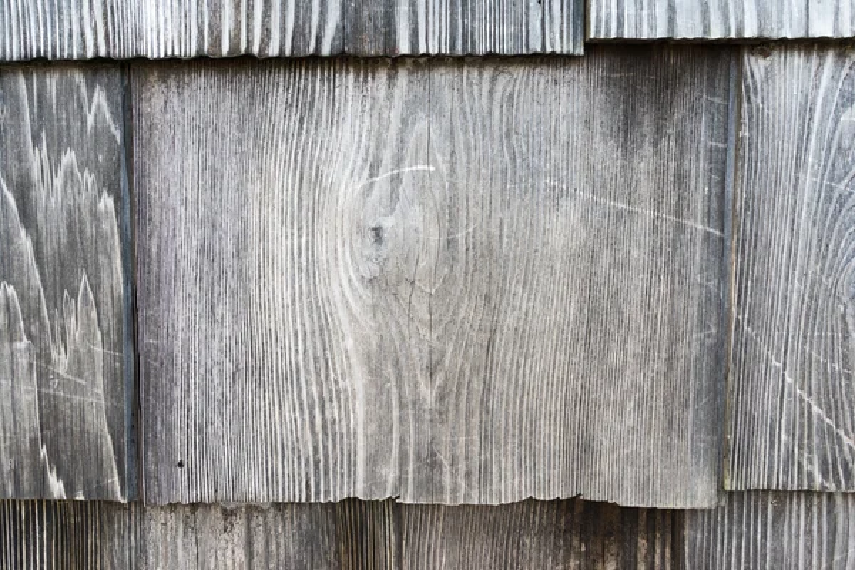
What does the weathered wood plank at (432, 278) measure across, in centimeters? Round it. Return JSON.
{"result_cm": 18}

the depth at the weathered wood plank at (432, 278), in centimeters? Round it. Return JSON.
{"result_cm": 31}

